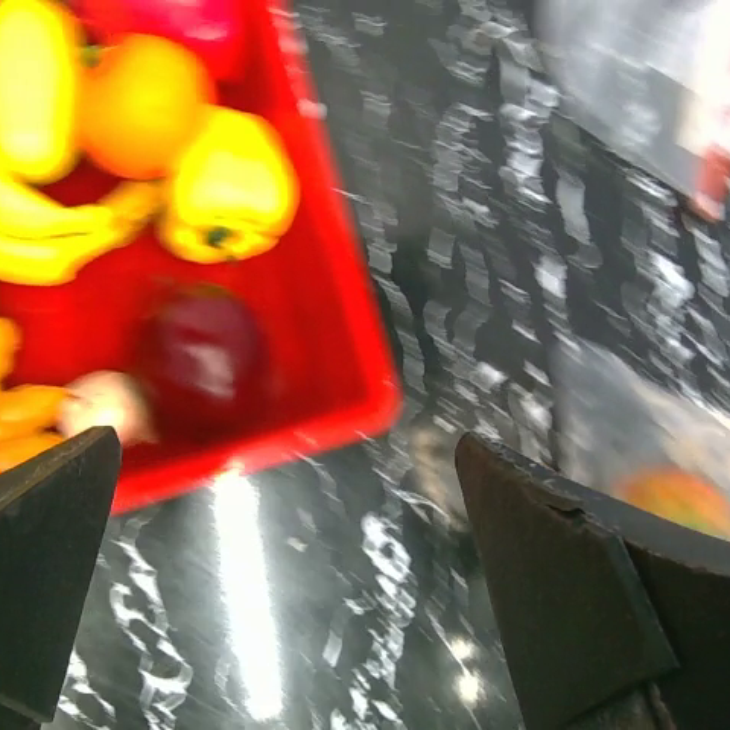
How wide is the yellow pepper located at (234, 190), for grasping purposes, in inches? approx. 2.8 in
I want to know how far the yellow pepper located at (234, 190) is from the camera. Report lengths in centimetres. approx. 32.7 cm
